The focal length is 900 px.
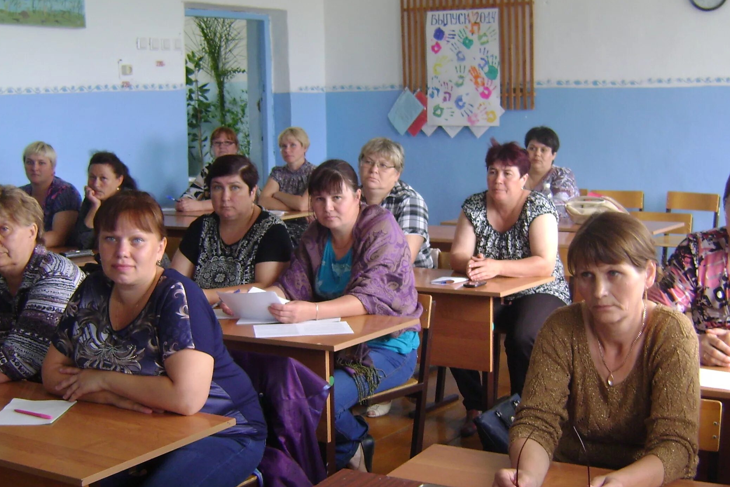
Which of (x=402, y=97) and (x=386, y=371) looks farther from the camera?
(x=402, y=97)

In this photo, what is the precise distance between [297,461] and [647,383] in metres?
1.07

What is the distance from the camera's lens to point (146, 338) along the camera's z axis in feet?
7.68

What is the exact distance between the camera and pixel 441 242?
5175 millimetres

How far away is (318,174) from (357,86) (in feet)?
16.4

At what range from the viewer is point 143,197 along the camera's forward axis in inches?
97.4

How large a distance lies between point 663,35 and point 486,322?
3990mm

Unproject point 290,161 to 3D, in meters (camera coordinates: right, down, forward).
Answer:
(-0.58, -0.64, 7.07)

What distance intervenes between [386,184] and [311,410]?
2004 millimetres

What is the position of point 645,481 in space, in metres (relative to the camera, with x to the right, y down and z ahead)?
(0.53, 0.45, 1.69)

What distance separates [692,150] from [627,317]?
528cm

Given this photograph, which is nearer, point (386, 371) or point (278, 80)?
point (386, 371)

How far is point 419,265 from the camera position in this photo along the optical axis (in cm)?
441

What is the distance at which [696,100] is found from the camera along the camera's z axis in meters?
6.68

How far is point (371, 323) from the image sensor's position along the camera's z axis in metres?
3.15

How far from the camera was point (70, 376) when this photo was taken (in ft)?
7.94

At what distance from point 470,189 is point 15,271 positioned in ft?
17.5

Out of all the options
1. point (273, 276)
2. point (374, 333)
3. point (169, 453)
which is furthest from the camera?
point (273, 276)

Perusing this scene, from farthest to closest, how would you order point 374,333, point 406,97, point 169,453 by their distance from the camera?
point 406,97 → point 374,333 → point 169,453

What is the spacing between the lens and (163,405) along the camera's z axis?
2.25m

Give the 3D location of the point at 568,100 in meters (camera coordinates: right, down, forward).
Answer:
(1.63, -1.15, 7.19)

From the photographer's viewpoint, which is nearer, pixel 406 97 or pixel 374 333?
pixel 374 333

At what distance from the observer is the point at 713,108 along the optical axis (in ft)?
21.8
